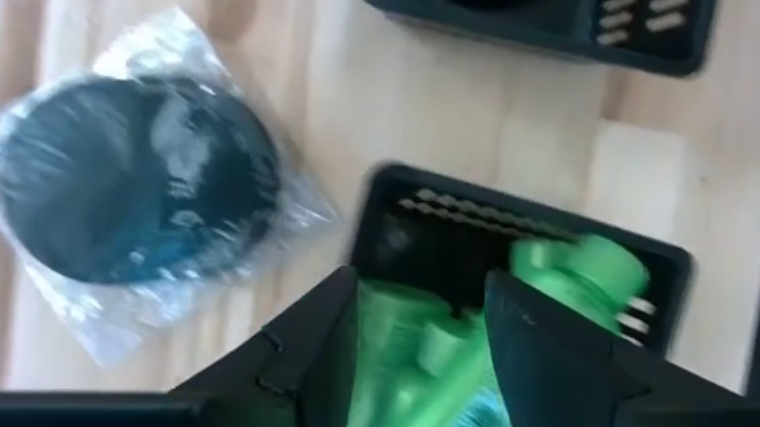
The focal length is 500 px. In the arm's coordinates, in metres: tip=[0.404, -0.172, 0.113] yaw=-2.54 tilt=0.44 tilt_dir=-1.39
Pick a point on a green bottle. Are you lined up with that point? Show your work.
Green bottle: at (592, 273)
Where the gripper would land: (368, 277)
Offset right in the picture ~ 0.059 m
Offset up in the picture ~ 0.003 m
Picture right, in the arm's axes = (cos(yaw), sin(yaw)) = (cos(-2.54), sin(-2.54)) = (-0.824, -0.566)
Picture up, in the arm's axes = (-sin(yaw), cos(yaw)) = (0.566, -0.824)
Move = offset right * picture right + offset up * picture up = 0.059 * (-0.824, -0.566) + 0.003 * (0.566, -0.824) = (-0.047, -0.036) m
Goal = tip + move = (0.404, -0.172) + (-0.047, -0.036) = (0.357, -0.208) m
Distance to move = sqrt((-0.047)**2 + (-0.036)**2) = 0.059 m
Lined up (within 0.02 m)? 0.059 >= 0.02, so no
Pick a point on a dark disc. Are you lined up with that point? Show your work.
Dark disc: at (141, 157)
Where the gripper would land: (368, 277)
Offset right in the picture ~ -0.081 m
Offset up in the picture ~ 0.043 m
Picture right, in the arm's axes = (cos(yaw), sin(yaw)) = (cos(-2.54), sin(-2.54)) = (-0.824, -0.566)
Picture up, in the arm's axes = (-sin(yaw), cos(yaw)) = (0.566, -0.824)
Move = offset right * picture right + offset up * picture up = -0.081 * (-0.824, -0.566) + 0.043 * (0.566, -0.824) = (0.091, 0.010) m
Goal = tip + move = (0.404, -0.172) + (0.091, 0.010) = (0.495, -0.162) m
Distance to move = sqrt(0.091**2 + 0.010**2) = 0.092 m
Lined up (within 0.02 m)? 0.092 >= 0.02, so no
